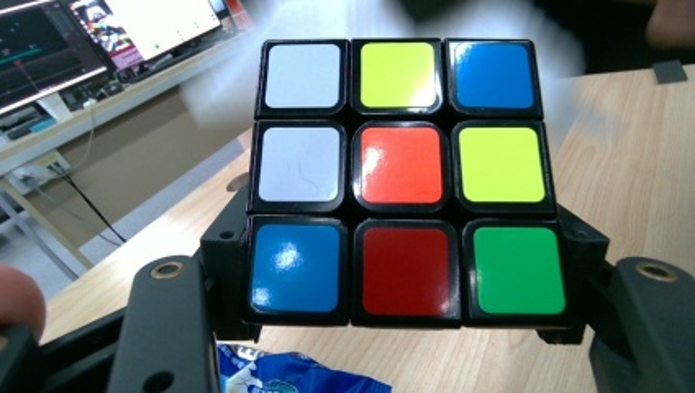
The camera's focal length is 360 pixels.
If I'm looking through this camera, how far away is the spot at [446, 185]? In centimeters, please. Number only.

7.5

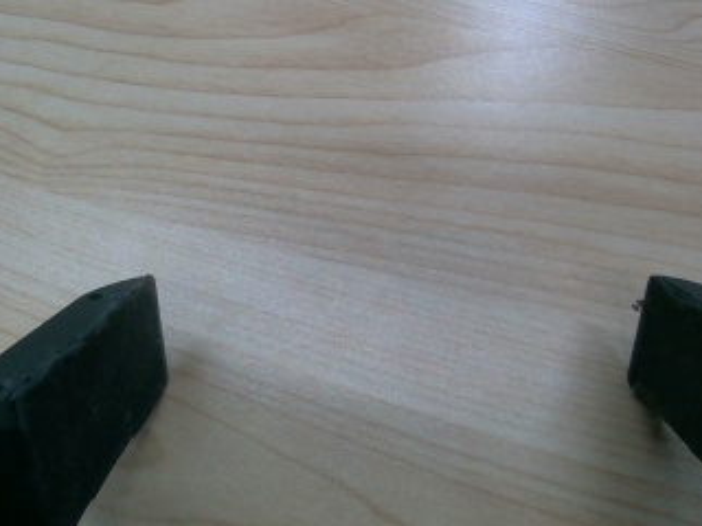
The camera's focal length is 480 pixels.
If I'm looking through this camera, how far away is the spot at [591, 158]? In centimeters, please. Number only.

12.1

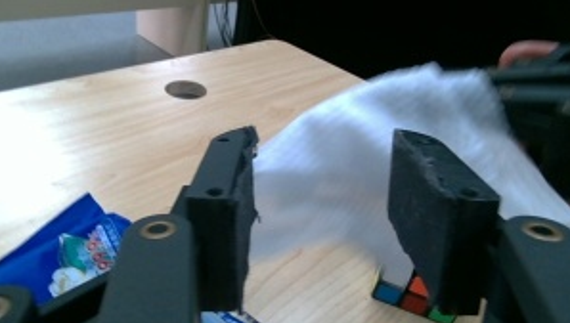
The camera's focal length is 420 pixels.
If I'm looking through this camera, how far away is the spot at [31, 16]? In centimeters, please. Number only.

139.4

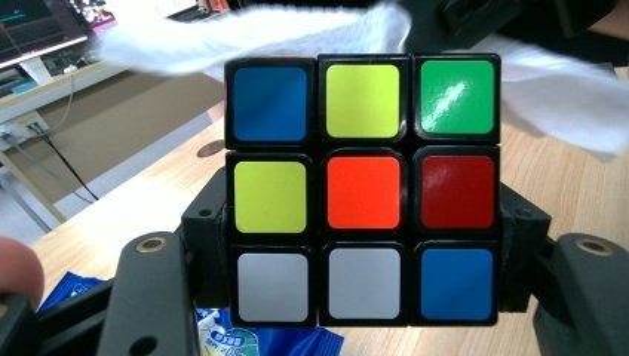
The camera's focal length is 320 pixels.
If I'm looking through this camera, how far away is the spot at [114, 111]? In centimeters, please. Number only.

142.3

